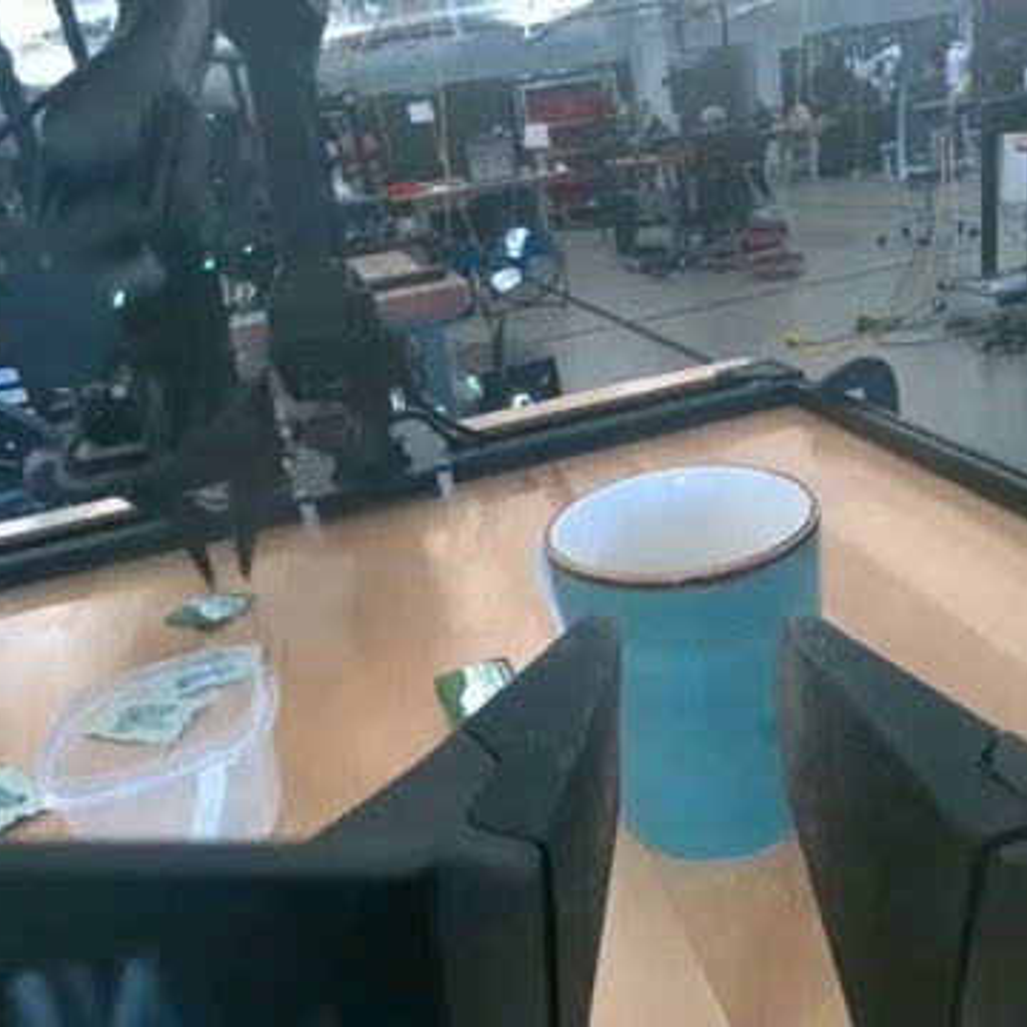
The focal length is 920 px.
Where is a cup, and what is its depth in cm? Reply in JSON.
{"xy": [683, 546], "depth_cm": 29.9}
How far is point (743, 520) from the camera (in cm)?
30.9
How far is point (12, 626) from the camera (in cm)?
62.0
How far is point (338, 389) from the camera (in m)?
0.692
